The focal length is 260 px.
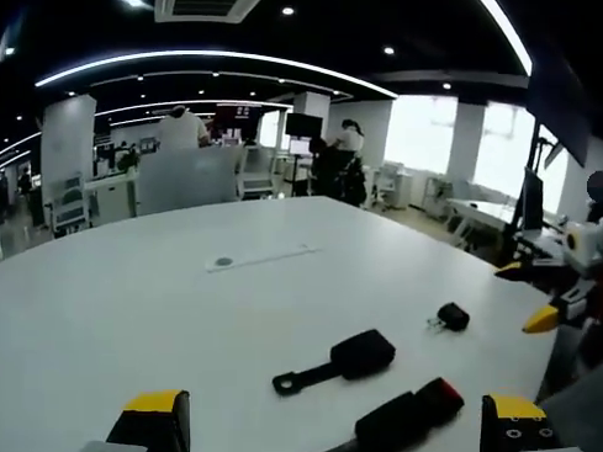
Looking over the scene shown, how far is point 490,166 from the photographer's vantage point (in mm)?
3619

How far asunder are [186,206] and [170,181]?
0.442 feet

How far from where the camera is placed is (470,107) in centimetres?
380.0

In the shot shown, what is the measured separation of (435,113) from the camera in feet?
14.571

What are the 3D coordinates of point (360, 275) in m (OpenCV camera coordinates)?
(0.125, 0.104, 0.535)

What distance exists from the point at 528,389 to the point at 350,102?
717.3cm

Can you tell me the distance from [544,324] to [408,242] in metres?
0.593

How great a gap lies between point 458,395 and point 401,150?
5687 mm

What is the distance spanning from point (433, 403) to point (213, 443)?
23.6cm

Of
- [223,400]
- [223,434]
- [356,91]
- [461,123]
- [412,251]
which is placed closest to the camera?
[223,434]

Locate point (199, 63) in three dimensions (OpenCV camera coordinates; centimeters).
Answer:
(-213.1, -336.3, 426.7)

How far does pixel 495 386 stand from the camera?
0.760ft

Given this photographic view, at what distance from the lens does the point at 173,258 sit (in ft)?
1.859

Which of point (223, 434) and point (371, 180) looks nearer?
point (223, 434)

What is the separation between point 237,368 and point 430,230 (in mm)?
3798

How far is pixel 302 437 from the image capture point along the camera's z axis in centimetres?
19.4

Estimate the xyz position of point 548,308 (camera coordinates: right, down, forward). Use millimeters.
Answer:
(283, 82, 189)

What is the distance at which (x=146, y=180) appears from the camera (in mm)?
980

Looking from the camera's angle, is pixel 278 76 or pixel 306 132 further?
pixel 278 76

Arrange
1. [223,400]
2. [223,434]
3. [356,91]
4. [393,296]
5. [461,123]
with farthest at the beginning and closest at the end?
[356,91] > [461,123] > [393,296] > [223,400] > [223,434]

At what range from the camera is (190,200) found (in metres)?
1.060

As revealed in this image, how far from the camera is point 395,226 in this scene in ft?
3.005

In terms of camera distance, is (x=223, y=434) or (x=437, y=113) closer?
(x=223, y=434)
